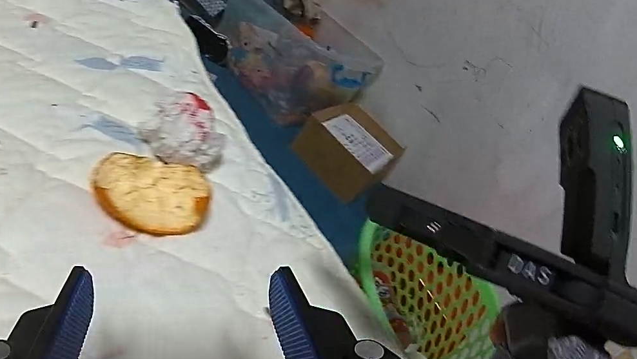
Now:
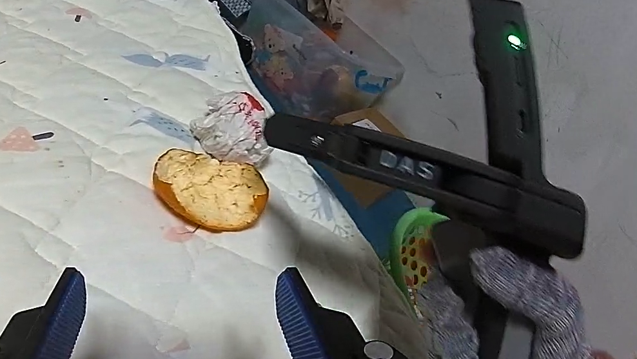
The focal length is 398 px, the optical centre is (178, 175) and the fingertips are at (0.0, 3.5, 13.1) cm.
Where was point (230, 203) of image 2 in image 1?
[174, 206]
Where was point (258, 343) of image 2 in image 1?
[200, 349]
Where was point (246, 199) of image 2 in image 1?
[189, 201]
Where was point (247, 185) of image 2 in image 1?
[191, 187]
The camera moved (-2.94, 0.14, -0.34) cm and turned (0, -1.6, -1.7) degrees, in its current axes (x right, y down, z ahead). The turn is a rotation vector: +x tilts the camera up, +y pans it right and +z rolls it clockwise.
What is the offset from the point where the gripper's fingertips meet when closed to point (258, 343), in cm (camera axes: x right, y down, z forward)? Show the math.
In image 1: (200, 349)
Lens distortion: too large to triangulate
Depth by eye ≈ 19.8 cm
Right of the camera ≈ 4.4 cm
Down from the camera ≈ 9.1 cm
From the fingertips = (right, down, depth) - fingertips = (4.4, 9.1, 19.8) - (0.0, 3.5, 13.1) = (4.4, 5.6, 6.7) cm
If I closed now, would that point be between the fingertips? no
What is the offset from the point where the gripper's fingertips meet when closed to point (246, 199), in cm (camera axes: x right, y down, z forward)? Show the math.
In image 1: (189, 201)
Lens distortion: small
Corrected for the turn = (189, 201) rotated by (0, 1.6, 1.7) degrees = (199, 202)
Shift in x = 199 - 246 = -47 px
Pixels from centre = 199 - 178 = 21 px
Depth = (focal length · move right - pixels from centre · move ahead) / shift = (398 · (-2.94) - 21 · (-0.34)) / (-47) = (-1170.12 - (-7.14)) / (-47) = -1162.98 / (-47) = 24.7 cm
Right of the camera = (x - centre x) · depth / focal length = (246 - 178) · 24.7 / 398 = 4.2 cm
Down from the camera = (y - centre y) · depth / focal length = (199 - 175) · 24.7 / 398 = 1.5 cm
From the fingertips = (right, down, depth) - fingertips = (4.2, 1.5, 24.7) - (0.0, 3.5, 13.1) = (4.2, -2.0, 11.6) cm
If I closed now, would that point be between the fingertips? no
